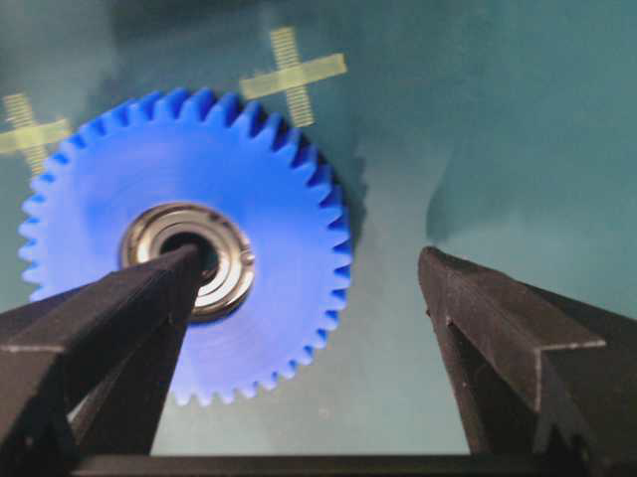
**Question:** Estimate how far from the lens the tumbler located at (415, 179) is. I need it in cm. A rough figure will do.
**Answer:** No tumbler in this image

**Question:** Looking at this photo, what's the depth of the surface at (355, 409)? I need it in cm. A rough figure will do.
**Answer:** 20 cm

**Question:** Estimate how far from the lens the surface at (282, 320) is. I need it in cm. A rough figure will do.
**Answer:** 17 cm

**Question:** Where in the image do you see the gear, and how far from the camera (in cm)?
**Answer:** (269, 190), 15 cm

